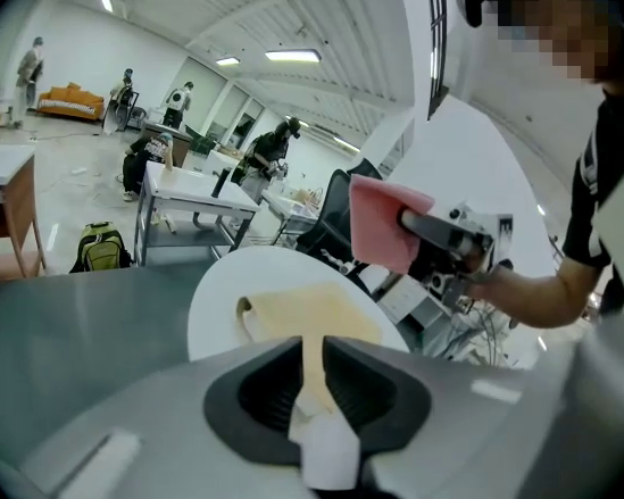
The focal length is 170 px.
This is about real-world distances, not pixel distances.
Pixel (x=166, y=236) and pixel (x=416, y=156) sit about 3.53 metres from each other.
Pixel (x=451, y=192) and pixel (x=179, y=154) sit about 4.48 metres from each other.
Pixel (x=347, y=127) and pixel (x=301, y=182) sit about 2.56 metres from each other.
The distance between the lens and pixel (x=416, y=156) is 2.48 metres.
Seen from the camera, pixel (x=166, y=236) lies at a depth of 0.90 metres.
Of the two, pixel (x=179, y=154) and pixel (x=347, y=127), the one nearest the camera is pixel (x=179, y=154).
